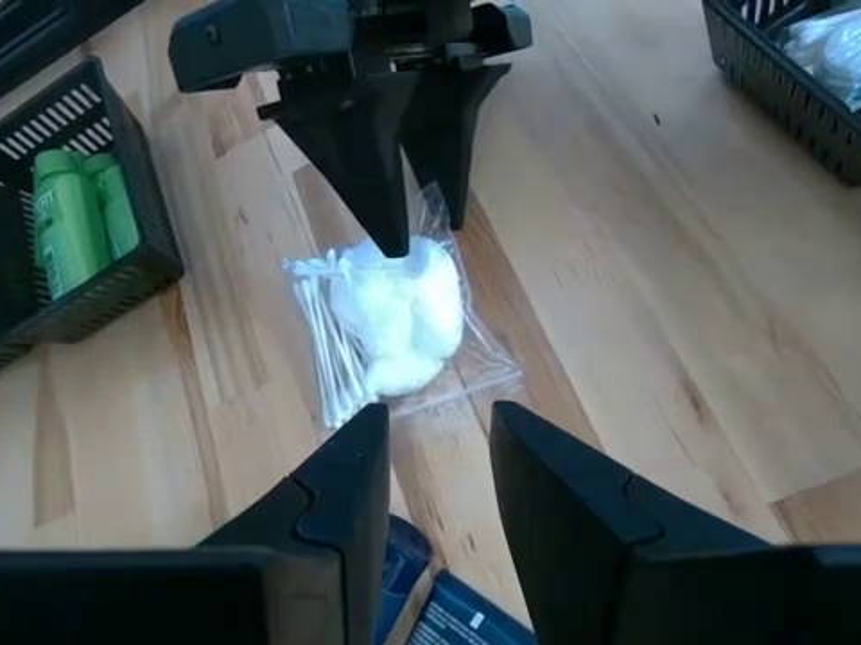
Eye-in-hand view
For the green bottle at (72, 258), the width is 4 cm.
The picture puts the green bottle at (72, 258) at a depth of 32 cm.
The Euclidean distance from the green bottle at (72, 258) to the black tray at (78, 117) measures 12 cm.
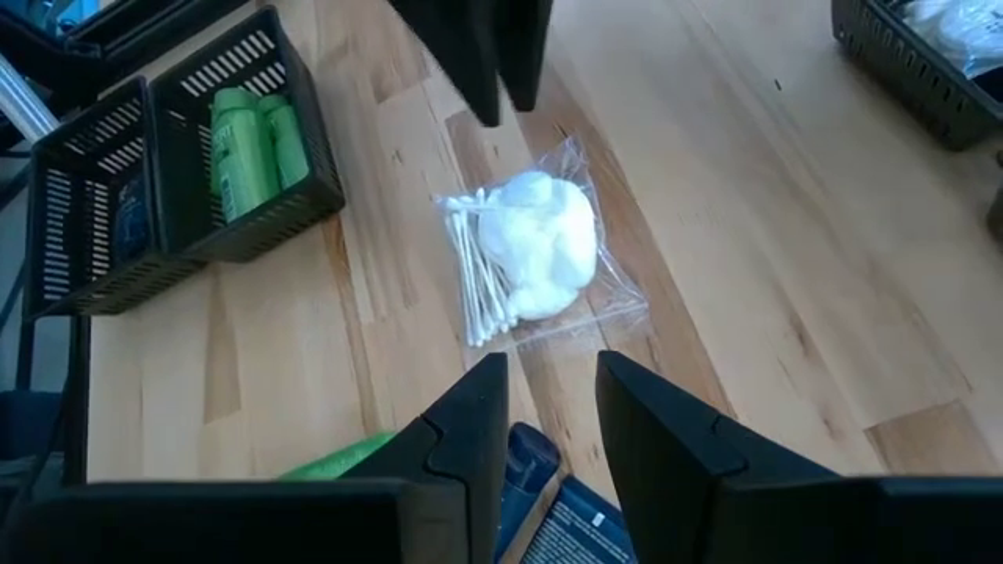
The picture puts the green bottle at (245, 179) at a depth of 31 cm.
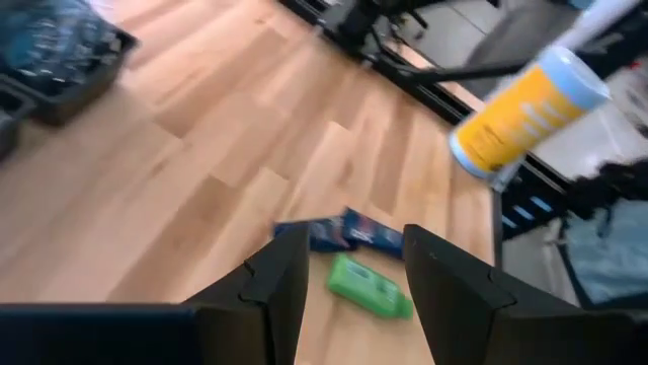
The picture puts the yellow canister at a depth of 47 cm.
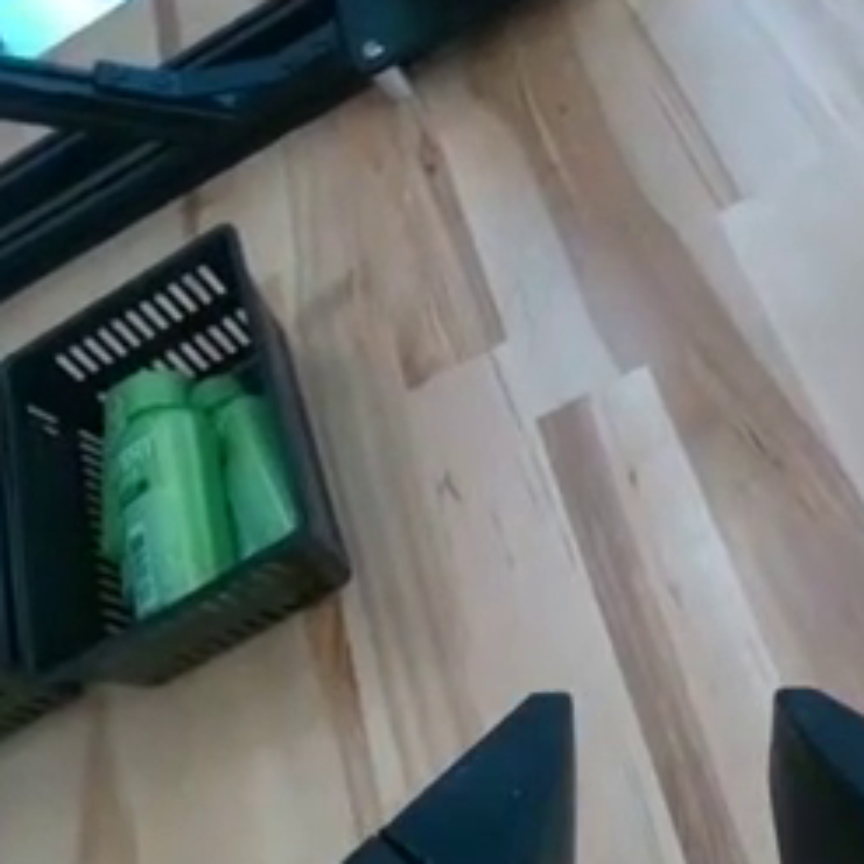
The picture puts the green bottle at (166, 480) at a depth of 39 cm.
